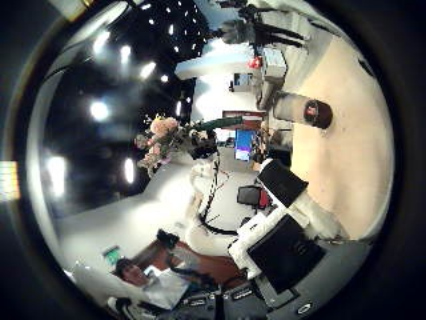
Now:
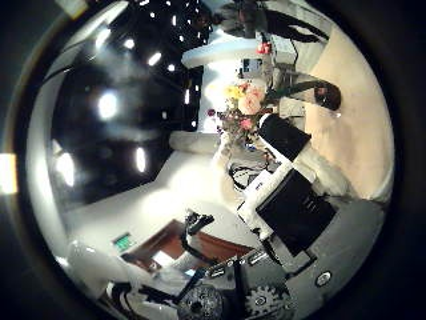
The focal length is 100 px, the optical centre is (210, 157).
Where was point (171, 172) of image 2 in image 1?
[160, 184]
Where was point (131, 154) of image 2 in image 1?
[120, 164]
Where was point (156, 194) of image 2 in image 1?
[146, 206]
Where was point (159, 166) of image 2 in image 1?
[148, 177]
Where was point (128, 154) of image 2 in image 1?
[117, 164]
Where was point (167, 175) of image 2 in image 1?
[156, 187]
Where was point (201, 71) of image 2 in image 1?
[193, 83]
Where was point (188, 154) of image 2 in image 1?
[177, 165]
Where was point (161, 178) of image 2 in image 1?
[151, 189]
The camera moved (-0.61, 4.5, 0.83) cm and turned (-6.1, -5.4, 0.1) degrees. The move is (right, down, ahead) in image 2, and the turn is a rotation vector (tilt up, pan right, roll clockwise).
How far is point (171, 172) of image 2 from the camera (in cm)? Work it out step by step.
In image 1: (160, 184)
Lens distortion: small
Corrected for the turn = (160, 184) rotated by (6.1, 5.4, -0.1) degrees = (172, 172)
Shift in x = 172 − 171 = 1 px, too small to triangulate
Depth by eye ≈ 299.8 cm
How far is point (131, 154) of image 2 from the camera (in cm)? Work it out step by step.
In image 1: (120, 164)
Lens distortion: too large to triangulate
Depth by eye ≈ 237.0 cm
